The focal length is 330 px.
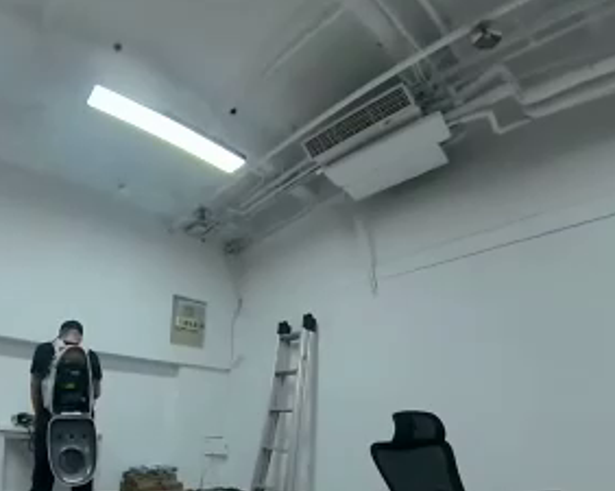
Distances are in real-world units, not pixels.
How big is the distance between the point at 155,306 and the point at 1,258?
4.827ft

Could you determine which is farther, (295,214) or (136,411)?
(295,214)

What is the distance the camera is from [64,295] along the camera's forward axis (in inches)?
86.78

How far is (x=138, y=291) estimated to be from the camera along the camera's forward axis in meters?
2.780

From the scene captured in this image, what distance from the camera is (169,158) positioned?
2795 mm

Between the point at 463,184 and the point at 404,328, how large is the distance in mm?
1143

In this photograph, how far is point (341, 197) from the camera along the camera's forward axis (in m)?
3.211

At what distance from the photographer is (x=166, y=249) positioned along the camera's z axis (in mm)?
3193

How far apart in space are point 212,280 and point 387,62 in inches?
102.09

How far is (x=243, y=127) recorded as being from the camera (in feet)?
9.141

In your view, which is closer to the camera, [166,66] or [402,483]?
[402,483]

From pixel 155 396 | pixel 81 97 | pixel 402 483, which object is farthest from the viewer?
pixel 155 396

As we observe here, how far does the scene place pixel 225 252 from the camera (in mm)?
3839

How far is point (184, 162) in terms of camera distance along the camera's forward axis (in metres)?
2.881

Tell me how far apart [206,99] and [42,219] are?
169.9 centimetres

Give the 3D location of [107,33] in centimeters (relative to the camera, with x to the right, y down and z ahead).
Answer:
(-116.0, -147.2, 181.6)

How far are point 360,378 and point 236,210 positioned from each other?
1930 mm

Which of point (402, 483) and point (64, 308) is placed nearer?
point (402, 483)

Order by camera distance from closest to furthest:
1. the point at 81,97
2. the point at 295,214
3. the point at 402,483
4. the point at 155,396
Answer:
the point at 402,483, the point at 81,97, the point at 155,396, the point at 295,214

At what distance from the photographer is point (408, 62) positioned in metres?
1.929

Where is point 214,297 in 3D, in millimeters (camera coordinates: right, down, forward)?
(-993, 552, 3480)

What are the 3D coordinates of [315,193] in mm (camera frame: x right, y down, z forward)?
(80, -507, 3358)

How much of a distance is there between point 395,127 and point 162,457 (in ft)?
10.746
